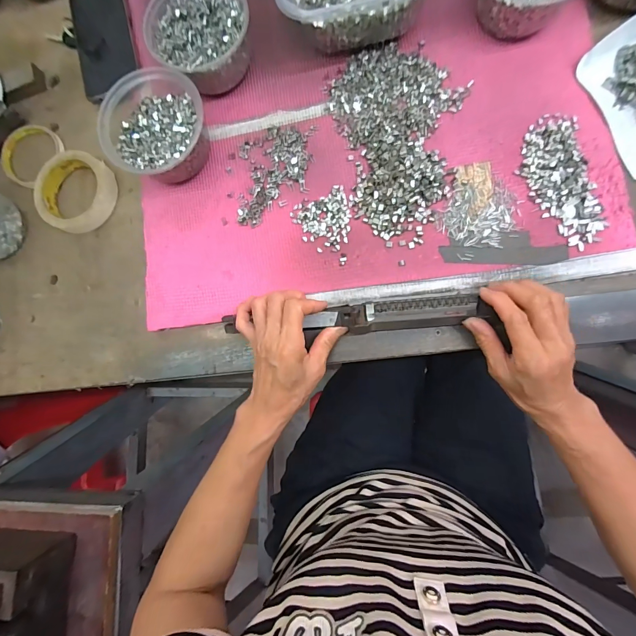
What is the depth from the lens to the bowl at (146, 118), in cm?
37.8
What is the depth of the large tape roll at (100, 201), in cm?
41.6
